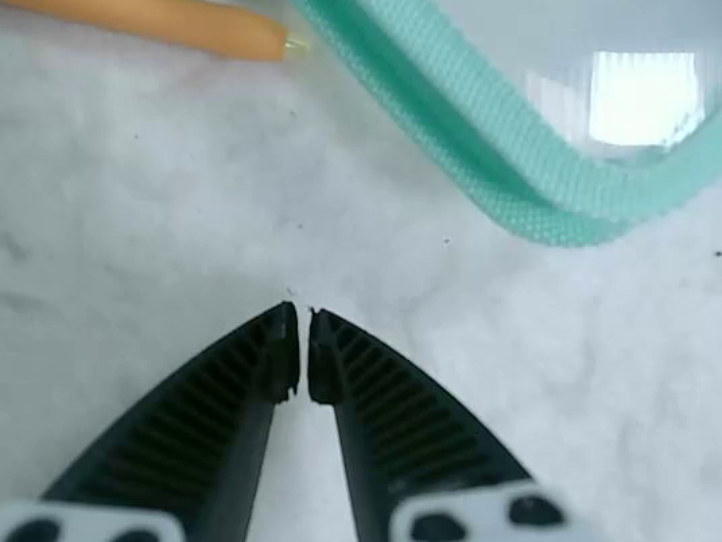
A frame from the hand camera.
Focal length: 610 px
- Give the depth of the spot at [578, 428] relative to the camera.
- Somewhere near 16.0 cm.
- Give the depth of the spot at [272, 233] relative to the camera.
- Somewhere near 15.7 cm.
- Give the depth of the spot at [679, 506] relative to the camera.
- Somewhere near 16.0 cm.
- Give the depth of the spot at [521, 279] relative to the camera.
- Somewhere near 16.2 cm.
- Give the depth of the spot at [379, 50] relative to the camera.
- Somewhere near 15.1 cm.
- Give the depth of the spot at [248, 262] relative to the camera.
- Somewhere near 15.6 cm.
